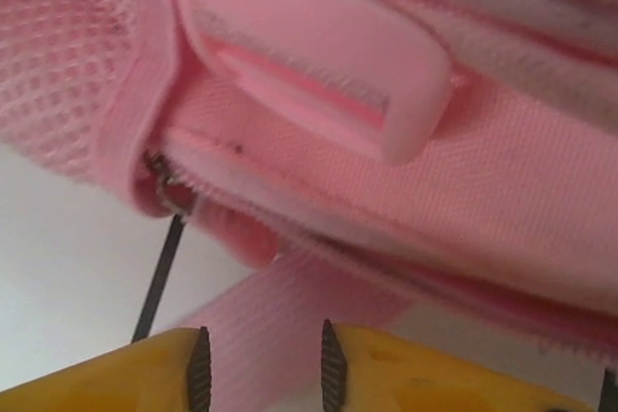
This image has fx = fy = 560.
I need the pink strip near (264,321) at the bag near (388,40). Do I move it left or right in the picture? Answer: right
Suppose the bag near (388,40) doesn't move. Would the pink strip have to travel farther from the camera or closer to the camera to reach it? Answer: closer
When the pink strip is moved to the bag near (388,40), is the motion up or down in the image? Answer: up
